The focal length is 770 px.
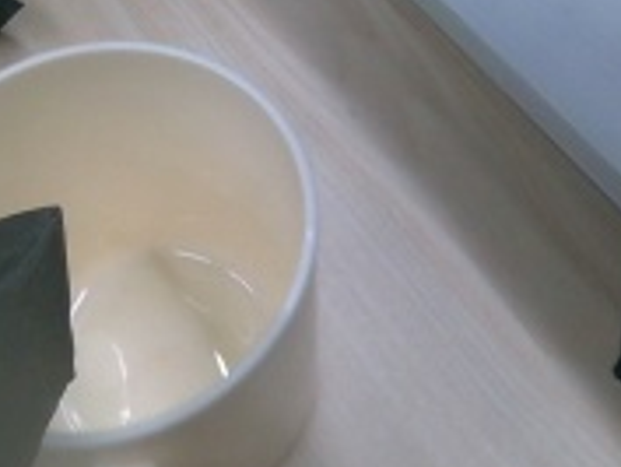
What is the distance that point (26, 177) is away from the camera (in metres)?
0.172

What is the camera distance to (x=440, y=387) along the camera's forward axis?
216mm

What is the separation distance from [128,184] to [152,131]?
2.6 cm

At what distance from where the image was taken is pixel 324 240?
236 mm

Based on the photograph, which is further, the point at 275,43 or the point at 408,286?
the point at 275,43

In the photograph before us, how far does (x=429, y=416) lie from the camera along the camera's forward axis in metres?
0.212

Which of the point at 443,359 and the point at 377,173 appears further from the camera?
the point at 377,173

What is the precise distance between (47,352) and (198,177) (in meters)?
0.113

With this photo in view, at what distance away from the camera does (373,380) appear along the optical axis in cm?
21.6

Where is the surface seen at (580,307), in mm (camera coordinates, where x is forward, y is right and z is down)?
(227, 79, 21)

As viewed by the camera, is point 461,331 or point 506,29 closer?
point 461,331

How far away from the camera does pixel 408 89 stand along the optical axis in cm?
26.3

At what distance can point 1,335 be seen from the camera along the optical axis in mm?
76

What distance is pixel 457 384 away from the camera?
216 mm

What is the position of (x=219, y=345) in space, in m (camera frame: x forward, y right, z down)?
(0.220, -0.026, 0.032)

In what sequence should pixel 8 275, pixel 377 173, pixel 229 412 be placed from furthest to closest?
pixel 377 173
pixel 229 412
pixel 8 275

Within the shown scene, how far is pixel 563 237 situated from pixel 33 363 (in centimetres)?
18.9

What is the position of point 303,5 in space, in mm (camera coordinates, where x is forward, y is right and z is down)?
(281, -3, -85)

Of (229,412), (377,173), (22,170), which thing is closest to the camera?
(229,412)

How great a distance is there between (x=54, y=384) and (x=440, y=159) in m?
0.181

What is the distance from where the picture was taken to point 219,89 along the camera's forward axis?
0.155 m
